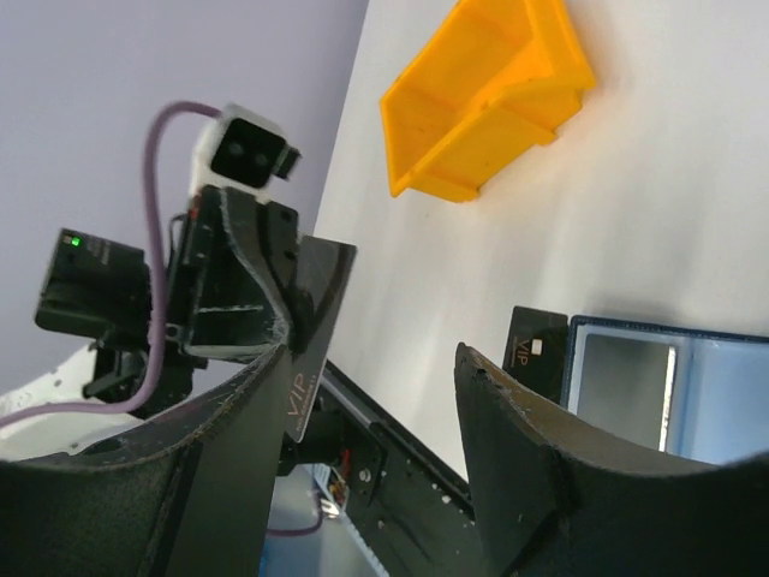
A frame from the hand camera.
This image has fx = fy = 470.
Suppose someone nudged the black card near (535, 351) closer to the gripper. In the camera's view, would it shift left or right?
left

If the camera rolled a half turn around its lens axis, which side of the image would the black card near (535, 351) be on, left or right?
left

